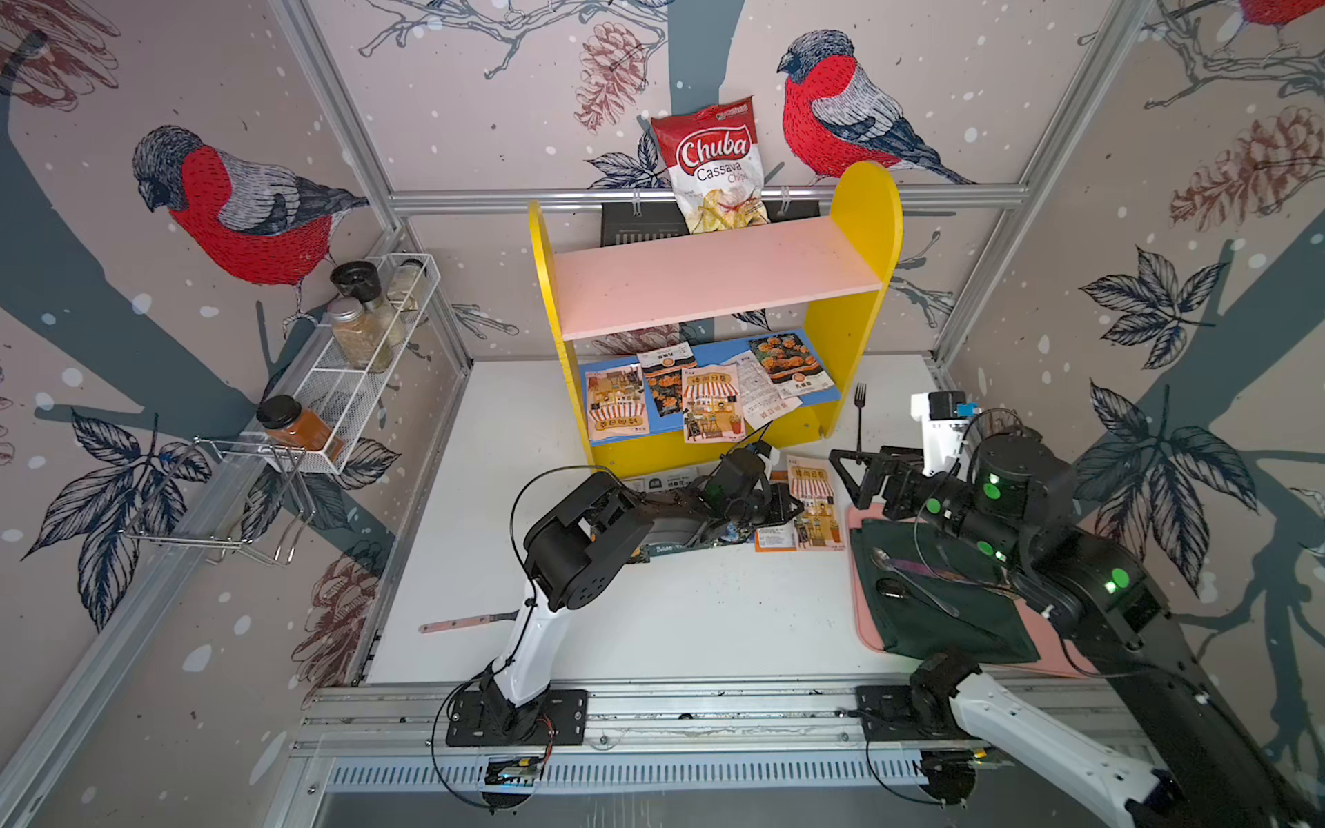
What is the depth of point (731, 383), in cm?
97.5
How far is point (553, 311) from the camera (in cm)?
66.9
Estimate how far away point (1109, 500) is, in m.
0.805
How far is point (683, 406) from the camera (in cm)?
94.8
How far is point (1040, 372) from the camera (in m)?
0.940
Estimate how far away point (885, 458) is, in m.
0.532
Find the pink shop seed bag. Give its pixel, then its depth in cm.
(713, 412), 94.1 cm
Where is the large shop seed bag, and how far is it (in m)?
(617, 396), 0.963 m
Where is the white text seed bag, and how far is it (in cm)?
(762, 405), 94.7 cm
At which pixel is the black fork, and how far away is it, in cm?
(860, 390), 115.7 cm
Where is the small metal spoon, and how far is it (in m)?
(887, 566), 0.883 m
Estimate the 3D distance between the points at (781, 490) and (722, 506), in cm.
12.3
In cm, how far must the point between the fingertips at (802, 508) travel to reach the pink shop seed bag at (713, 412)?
23.8
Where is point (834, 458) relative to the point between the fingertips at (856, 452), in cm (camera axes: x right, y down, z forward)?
-3.9, 0.3, -3.5
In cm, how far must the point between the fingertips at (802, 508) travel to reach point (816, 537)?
5.6
